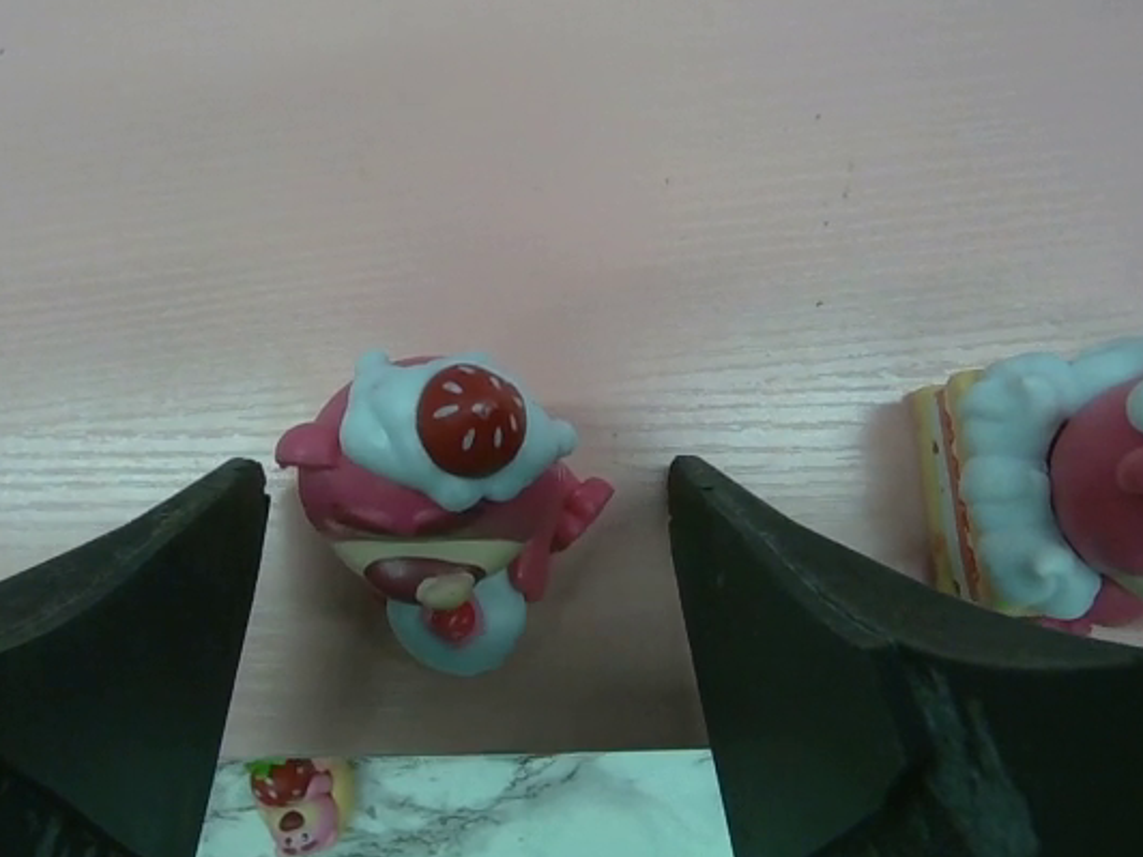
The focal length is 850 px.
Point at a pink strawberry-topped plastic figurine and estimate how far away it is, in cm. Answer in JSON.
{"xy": [437, 484], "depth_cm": 10.1}
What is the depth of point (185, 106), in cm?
18.1
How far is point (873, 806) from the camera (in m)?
0.069
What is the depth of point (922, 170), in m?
0.158
